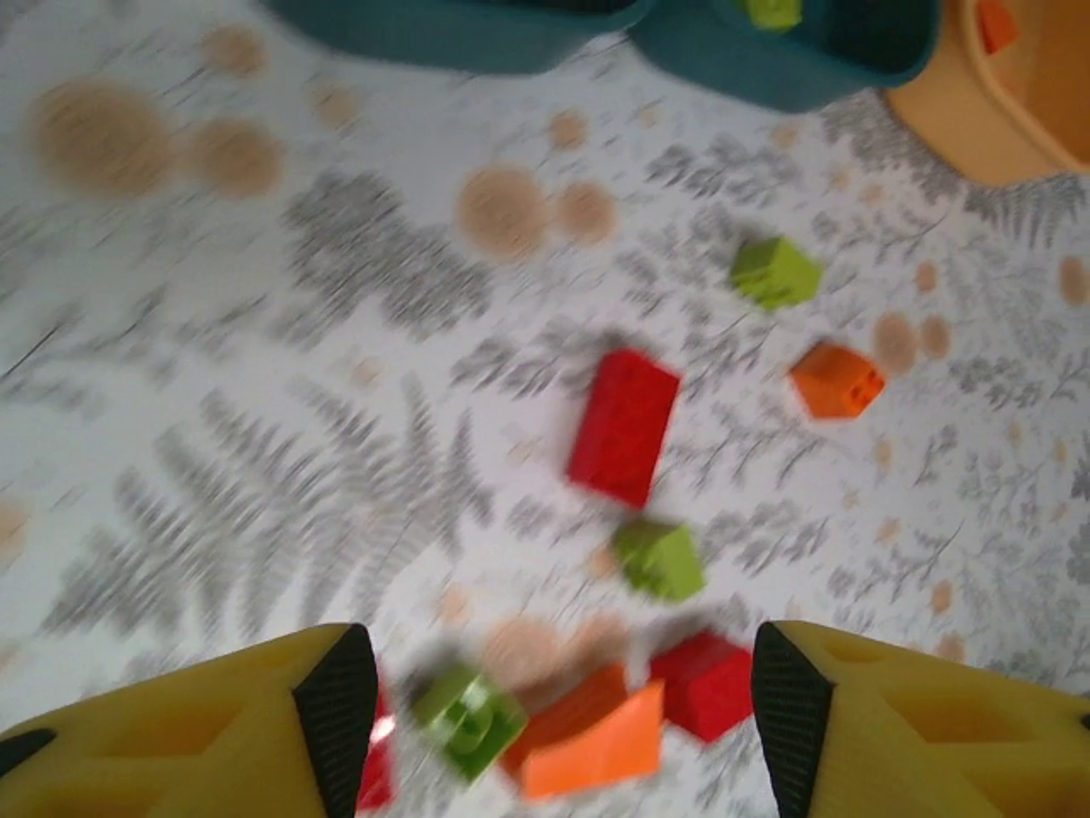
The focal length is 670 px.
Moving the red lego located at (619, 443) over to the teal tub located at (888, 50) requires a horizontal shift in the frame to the right.
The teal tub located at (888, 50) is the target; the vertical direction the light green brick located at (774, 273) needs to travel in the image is up.
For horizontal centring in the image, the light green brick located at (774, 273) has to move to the left.
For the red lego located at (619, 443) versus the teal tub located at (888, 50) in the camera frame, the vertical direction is down.
